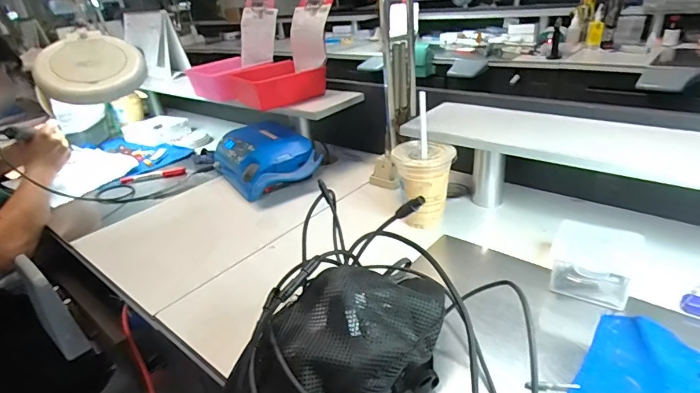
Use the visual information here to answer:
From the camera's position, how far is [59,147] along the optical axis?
0.772 metres

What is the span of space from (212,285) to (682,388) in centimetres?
53.5

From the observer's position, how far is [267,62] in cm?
96.8

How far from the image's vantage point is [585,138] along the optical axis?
66.2cm

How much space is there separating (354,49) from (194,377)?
7.081 feet

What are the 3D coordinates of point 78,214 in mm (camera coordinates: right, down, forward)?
(-547, 37, 851)

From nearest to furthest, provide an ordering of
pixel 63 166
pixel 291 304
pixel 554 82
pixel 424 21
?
1. pixel 291 304
2. pixel 63 166
3. pixel 554 82
4. pixel 424 21

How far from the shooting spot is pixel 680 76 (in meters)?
1.318

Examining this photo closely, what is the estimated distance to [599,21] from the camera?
1.715m

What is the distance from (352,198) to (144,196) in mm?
406

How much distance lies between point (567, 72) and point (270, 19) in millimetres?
1173

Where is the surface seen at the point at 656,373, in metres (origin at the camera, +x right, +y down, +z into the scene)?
(0.286, 0.165, 0.394)

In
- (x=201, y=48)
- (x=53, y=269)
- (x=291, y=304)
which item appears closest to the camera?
(x=291, y=304)

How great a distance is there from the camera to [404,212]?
0.384 metres

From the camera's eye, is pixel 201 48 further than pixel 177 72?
Yes

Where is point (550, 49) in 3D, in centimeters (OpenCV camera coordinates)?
(80.6, -59.2, 169.5)

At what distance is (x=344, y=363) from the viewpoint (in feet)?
1.197

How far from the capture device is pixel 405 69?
0.681m

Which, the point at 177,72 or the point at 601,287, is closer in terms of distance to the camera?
the point at 601,287

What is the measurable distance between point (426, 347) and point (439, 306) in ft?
0.139

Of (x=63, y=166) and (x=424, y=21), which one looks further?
(x=424, y=21)

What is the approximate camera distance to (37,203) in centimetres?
70.8

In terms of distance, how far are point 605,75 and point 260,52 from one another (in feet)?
4.014
